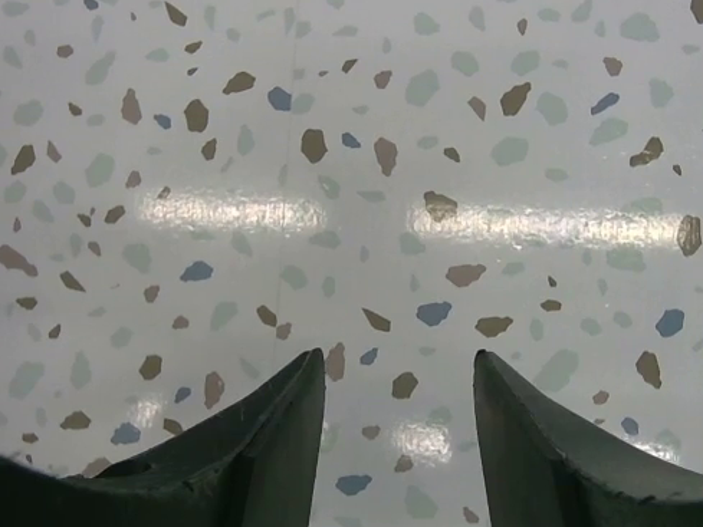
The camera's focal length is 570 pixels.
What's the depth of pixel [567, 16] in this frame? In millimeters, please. approx. 294 mm
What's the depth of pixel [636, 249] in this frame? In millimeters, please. approx. 278 mm
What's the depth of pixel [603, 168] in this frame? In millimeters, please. approx. 285 mm
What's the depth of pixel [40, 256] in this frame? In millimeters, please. approx. 349 mm
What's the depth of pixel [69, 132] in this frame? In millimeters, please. approx. 350 mm
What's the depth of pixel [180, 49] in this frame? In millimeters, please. approx. 338 mm
